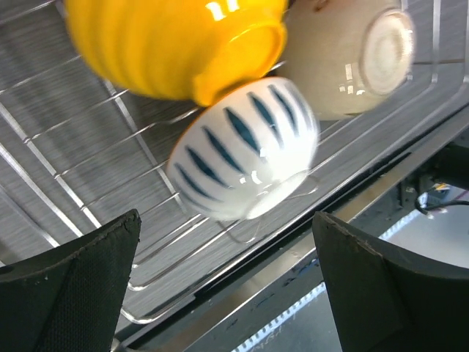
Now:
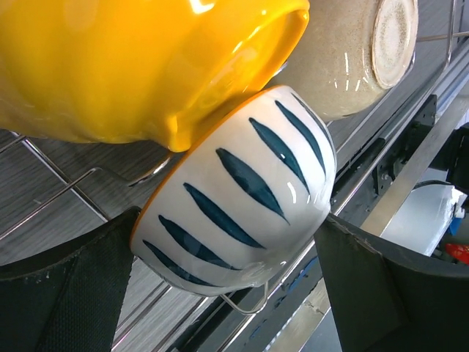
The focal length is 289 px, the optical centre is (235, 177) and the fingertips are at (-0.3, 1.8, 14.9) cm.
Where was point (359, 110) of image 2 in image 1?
[361, 111]
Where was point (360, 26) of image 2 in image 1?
[354, 43]
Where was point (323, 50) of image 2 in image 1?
[329, 61]
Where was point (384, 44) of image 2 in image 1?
[377, 58]
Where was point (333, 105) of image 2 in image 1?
[339, 105]
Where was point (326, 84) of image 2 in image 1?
[332, 87]
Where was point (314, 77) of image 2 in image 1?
[323, 81]
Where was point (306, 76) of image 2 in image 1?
[317, 80]
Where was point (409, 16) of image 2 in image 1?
[404, 39]
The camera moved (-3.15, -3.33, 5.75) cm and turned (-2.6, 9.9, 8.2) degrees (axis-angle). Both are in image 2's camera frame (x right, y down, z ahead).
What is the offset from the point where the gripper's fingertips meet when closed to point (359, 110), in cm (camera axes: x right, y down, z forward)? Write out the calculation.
In image 1: (361, 111)
Lens distortion: small
Without the rotation = (361, 111) rotated by (2.6, -9.9, -8.2) degrees = (296, 88)
Shift in x = 296 - 359 = -63 px
Pixels from centre = 296 - 235 = 61 px
Depth = (focal length * move right - pixels from centre * move ahead) / shift = (289 * (-3.15) - 61 * 5.75) / (-63) = (-910.35 - 350.75) / (-63) = -1261.1 / (-63) = 20.0 cm
Right of the camera = (x - centre x) * depth / focal length = (359 - 235) * 20.0 / 289 = 8.6 cm
Down from the camera = (y - centre y) * depth / focal length = (110 - 177) * 20.0 / 289 = -4.6 cm
From the fingertips = (right, down, depth) - fingertips = (8.6, -4.6, 20.0) - (-0.3, 1.8, 14.9) = (8.9, -6.4, 5.1) cm
Would closing now pinch that exact spot? no
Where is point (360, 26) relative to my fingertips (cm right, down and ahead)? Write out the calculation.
In image 1: (354, 43)
Lens distortion: small
Without the rotation = (354, 43) rotated by (2.6, -9.9, -8.2) degrees = (281, 22)
Shift in x = 281 - 360 = -79 px
Pixels from centre = 281 - 235 = 46 px
Depth = (focal length * move right - pixels from centre * move ahead) / shift = (289 * (-3.15) - 46 * 5.75) / (-79) = (-910.35 - 264.5) / (-79) = -1174.85 / (-79) = 14.9 cm
Right of the camera = (x - centre x) * depth / focal length = (360 - 235) * 14.9 / 289 = 6.4 cm
Down from the camera = (y - centre y) * depth / focal length = (26 - 177) * 14.9 / 289 = -7.8 cm
From the fingertips = (right, down, depth) - fingertips = (6.4, -7.8, 14.9) - (-0.3, 1.8, 14.9) = (6.7, -9.6, 0.0) cm
Would closing now pinch that exact spot? no
